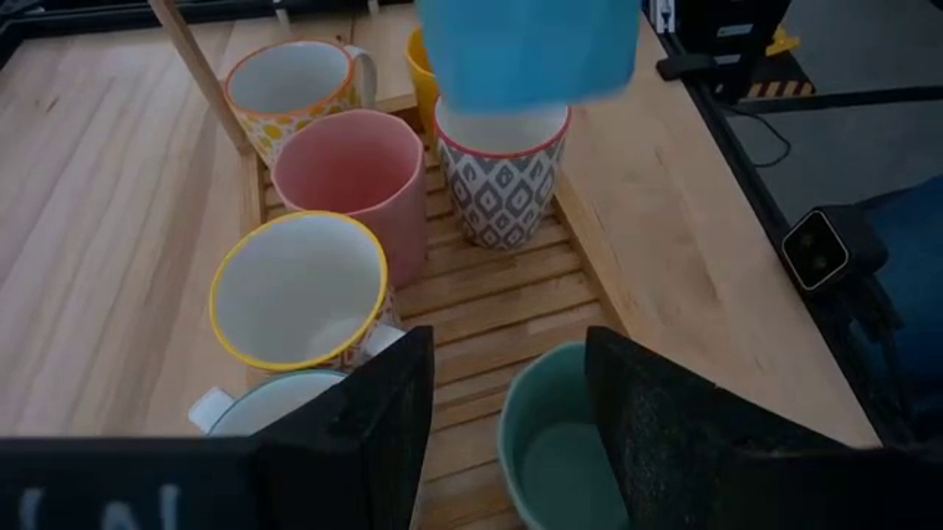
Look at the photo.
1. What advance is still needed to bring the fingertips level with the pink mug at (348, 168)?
23.6 cm.
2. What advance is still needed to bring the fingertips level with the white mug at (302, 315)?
16.8 cm.
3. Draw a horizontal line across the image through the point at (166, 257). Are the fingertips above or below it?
Below.
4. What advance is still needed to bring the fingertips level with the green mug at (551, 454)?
12.4 cm.
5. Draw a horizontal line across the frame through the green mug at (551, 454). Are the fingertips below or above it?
Above.
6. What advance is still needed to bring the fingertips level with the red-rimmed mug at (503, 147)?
18.8 cm.
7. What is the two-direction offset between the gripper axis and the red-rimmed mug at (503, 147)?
Right by 0.6 cm / up by 2.7 cm.
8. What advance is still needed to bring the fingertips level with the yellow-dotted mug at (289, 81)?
26.8 cm.
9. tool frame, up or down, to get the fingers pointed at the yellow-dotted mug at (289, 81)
Up.
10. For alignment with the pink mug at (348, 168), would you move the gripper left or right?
Left.
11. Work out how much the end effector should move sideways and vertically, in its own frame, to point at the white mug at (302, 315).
Left by 11.6 cm / down by 7.1 cm.
